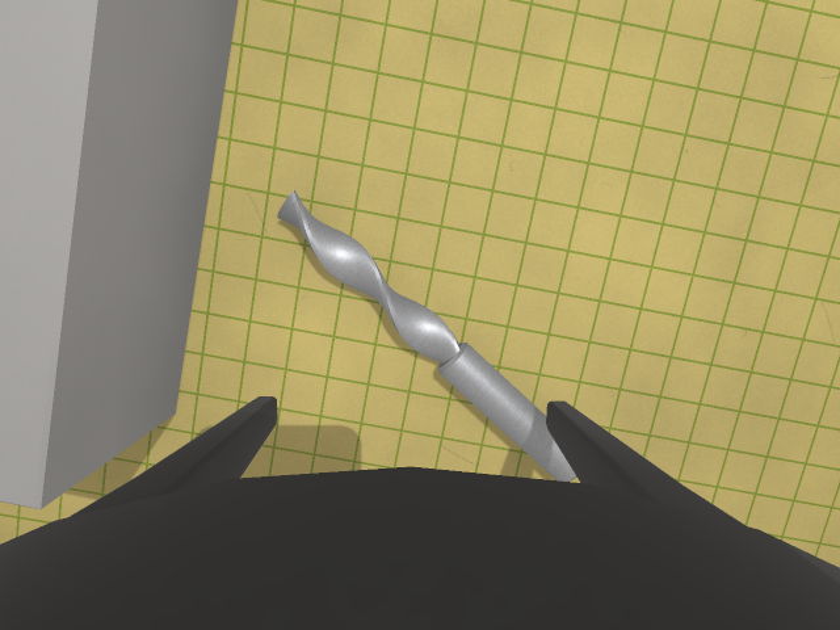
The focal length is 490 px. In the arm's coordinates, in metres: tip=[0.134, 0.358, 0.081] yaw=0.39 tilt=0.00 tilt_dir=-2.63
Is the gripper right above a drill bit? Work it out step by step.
Drill bit: at (433, 340)
Where the gripper would land: (412, 392)
Gap right in the picture ≈ 0.006 m
Gap up in the picture ≈ 0.019 m
Picture right, in the arm's axes = (cos(yaw), sin(yaw)) = (cos(0.39), sin(0.39)) = (0.925, 0.380)
Picture up, in the arm's axes = (-sin(yaw), cos(yaw)) = (-0.380, 0.925)
Move = gap right * picture right + gap up * picture up = 0.006 * (0.925, 0.380) + 0.019 * (-0.380, 0.925) = (-0.002, 0.020) m
Goal = tip + move = (0.134, 0.358) + (-0.002, 0.020) = (0.132, 0.378) m
Distance to move = sqrt((-0.002)^2 + 0.020^2) = 0.02010 m
Lined up (within 0.02 m)? 0.02010 >= 0.02, so no
